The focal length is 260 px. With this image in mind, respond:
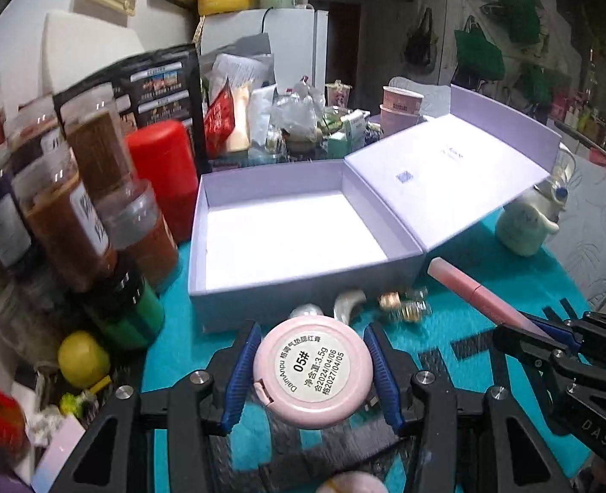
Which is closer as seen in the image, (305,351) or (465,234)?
(305,351)

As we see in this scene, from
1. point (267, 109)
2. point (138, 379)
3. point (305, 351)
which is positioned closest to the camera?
point (305, 351)

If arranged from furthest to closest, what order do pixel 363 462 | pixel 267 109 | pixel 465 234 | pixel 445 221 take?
pixel 267 109 → pixel 465 234 → pixel 445 221 → pixel 363 462

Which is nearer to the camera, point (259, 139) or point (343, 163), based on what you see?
point (343, 163)

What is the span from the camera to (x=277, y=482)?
0.399 feet

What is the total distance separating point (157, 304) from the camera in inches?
9.22

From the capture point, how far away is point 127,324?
0.191 meters

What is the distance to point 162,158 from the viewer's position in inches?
10.31

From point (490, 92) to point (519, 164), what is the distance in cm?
209.4

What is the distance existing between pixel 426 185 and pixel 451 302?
141 mm

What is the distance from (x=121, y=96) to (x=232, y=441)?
439 mm

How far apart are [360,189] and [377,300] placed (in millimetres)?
163

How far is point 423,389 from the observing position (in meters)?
0.068

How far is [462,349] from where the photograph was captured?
215mm

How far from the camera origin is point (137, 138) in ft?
0.807

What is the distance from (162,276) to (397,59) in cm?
301.5

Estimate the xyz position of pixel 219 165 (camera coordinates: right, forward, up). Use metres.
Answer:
(-0.153, 0.445, 0.148)

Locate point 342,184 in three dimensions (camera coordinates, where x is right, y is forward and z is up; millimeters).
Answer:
(65, 423, 103)

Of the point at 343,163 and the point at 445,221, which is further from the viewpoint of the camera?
the point at 343,163

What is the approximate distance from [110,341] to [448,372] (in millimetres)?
332

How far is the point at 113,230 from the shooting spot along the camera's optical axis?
20.4 cm

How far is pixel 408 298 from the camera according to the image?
0.780ft

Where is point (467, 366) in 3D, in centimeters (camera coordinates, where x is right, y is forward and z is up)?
(16.0, 20.0, -11.5)
